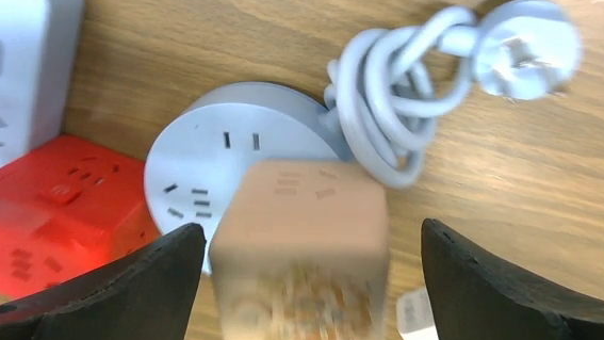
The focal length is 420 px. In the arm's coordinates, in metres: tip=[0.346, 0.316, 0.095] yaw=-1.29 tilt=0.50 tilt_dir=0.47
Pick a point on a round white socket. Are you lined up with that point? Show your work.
Round white socket: at (244, 124)
Where the gripper would land: (311, 232)
Error right in the picture ~ -0.032 m
Error up in the picture ~ 0.030 m
Picture right, in the arm's axes = (cos(yaw), sin(yaw)) = (cos(-1.29), sin(-1.29)) = (0.277, -0.961)
Picture up, in the arm's axes = (-sin(yaw), cos(yaw)) = (0.961, 0.277)
Move = error right * picture right + error up * picture up = -0.032 * (0.277, -0.961) + 0.030 * (0.961, 0.277) = (0.020, 0.039) m
Goal = tip + move = (0.346, 0.316) + (0.020, 0.039) = (0.366, 0.355) m
Length of the move = sqrt(0.020**2 + 0.039**2) = 0.044 m
Lined up (within 0.02 m)? 0.044 >= 0.02, so no
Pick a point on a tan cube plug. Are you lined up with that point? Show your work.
Tan cube plug: at (298, 254)
Where the gripper would land: (311, 232)
Error right in the picture ~ 0.000 m
Error up in the picture ~ 0.006 m, after correcting for the viewing angle (in raw pixels, the point is below the landing spot)
Picture right, in the arm's axes = (cos(yaw), sin(yaw)) = (cos(-1.29), sin(-1.29)) = (0.277, -0.961)
Picture up, in the arm's axes = (-sin(yaw), cos(yaw)) = (0.961, 0.277)
Move = error right * picture right + error up * picture up = 0.000 * (0.277, -0.961) + 0.006 * (0.961, 0.277) = (0.006, 0.002) m
Goal = tip + move = (0.346, 0.316) + (0.006, 0.002) = (0.352, 0.318) m
Length of the move = sqrt(0.006**2 + 0.002**2) = 0.006 m
Lined up (within 0.02 m)? 0.006 < 0.02, so yes
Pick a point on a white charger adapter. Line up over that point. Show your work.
White charger adapter: at (33, 9)
Where the gripper would land: (311, 232)
Error right in the picture ~ -0.113 m
Error up in the picture ~ 0.076 m
Picture right, in the arm's axes = (cos(yaw), sin(yaw)) = (cos(-1.29), sin(-1.29)) = (0.277, -0.961)
Picture up, in the arm's axes = (-sin(yaw), cos(yaw)) = (0.961, 0.277)
Move = error right * picture right + error up * picture up = -0.113 * (0.277, -0.961) + 0.076 * (0.961, 0.277) = (0.042, 0.130) m
Goal = tip + move = (0.346, 0.316) + (0.042, 0.130) = (0.388, 0.446) m
Length of the move = sqrt(0.042**2 + 0.130**2) = 0.137 m
Already lined up (within 0.02 m)? 0.137 >= 0.02, so no
